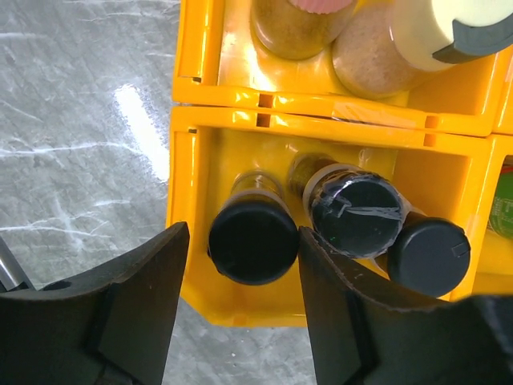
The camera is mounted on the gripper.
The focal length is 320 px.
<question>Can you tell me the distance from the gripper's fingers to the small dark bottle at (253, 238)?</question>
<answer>approx 1.8 cm</answer>
